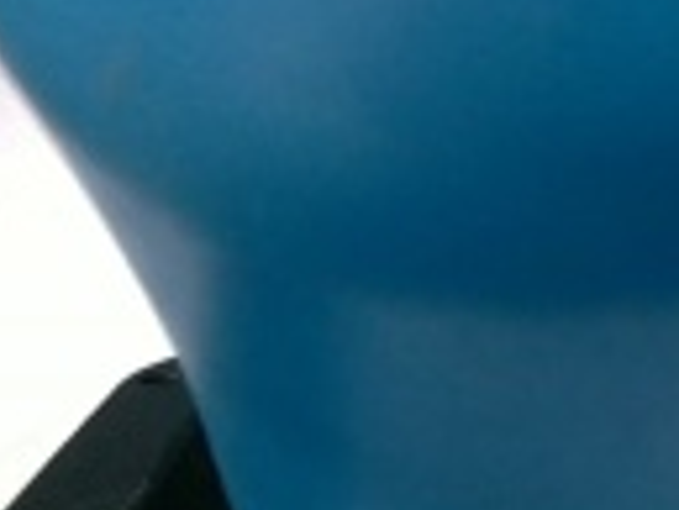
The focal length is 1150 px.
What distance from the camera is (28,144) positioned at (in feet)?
1.108

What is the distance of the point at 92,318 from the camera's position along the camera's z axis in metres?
0.273

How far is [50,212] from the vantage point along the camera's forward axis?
30.9cm

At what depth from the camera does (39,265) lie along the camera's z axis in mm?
292
